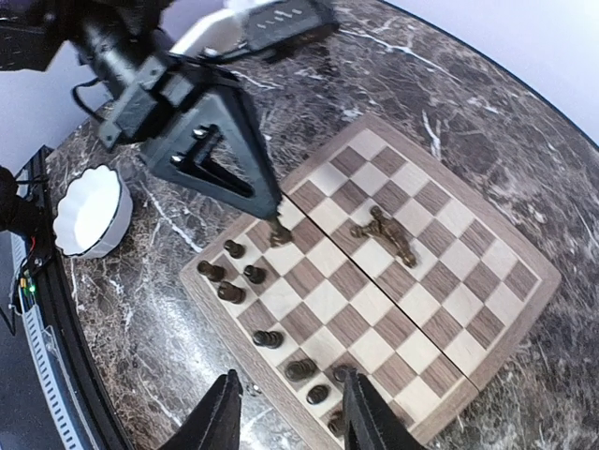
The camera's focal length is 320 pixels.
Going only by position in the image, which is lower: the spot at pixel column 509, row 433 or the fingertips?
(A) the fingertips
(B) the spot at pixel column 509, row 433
B
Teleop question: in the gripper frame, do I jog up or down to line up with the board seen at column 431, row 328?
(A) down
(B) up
A
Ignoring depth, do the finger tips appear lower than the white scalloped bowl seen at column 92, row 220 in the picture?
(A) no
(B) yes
B
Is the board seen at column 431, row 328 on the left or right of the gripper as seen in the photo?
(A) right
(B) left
A
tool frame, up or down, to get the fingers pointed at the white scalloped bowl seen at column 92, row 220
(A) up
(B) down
B
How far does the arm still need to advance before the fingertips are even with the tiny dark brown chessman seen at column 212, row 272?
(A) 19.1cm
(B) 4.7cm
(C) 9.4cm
A
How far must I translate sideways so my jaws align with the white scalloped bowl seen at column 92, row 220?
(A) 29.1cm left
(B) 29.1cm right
A
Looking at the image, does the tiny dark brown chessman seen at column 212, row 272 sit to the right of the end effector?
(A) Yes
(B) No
B
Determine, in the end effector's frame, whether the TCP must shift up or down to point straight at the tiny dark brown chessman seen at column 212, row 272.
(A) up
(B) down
B
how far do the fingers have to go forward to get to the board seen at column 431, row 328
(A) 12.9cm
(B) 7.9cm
A
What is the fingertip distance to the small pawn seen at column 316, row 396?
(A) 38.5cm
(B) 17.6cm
B
